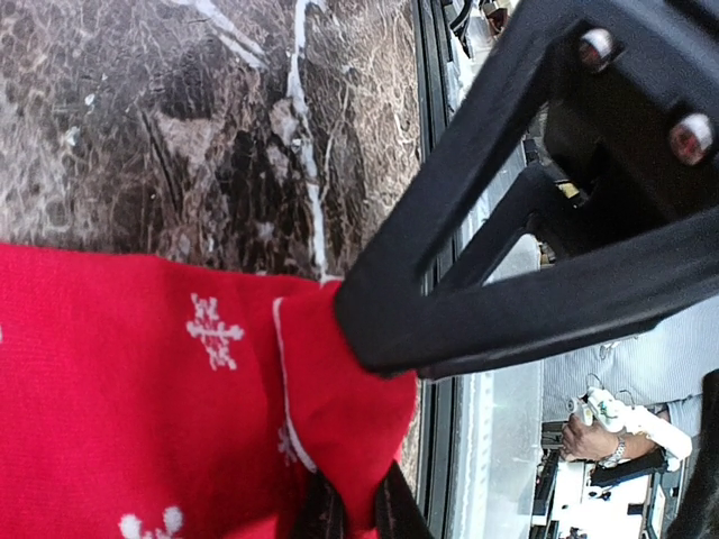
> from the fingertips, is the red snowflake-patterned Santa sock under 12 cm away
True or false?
True
